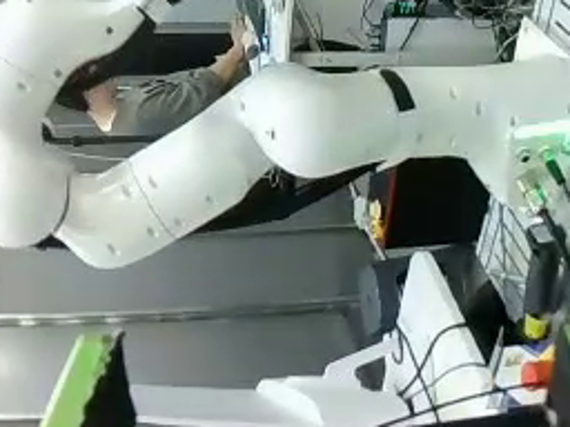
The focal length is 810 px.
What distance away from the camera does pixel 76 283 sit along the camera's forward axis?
3979 millimetres

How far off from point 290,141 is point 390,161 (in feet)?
0.476

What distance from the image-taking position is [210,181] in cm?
82.1

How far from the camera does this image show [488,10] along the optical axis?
2372 millimetres

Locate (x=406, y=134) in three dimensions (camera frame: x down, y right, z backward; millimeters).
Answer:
(-88, 137, -891)

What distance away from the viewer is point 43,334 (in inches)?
146.63

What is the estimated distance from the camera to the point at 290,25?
2397 mm

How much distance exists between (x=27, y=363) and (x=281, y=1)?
2.195 metres

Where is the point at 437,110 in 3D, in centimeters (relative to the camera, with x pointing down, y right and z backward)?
(-11.7, 17.5, -89.8)

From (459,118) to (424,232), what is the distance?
1.468 meters

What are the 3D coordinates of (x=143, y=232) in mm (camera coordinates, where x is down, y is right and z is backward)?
(21, -145, -811)

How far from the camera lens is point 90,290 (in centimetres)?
396.4

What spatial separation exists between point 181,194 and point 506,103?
392mm

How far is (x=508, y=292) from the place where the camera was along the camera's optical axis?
3.671 feet

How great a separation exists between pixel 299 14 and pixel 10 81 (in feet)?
5.855

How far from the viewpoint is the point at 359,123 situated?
85.8cm

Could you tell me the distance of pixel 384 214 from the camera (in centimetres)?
241.3
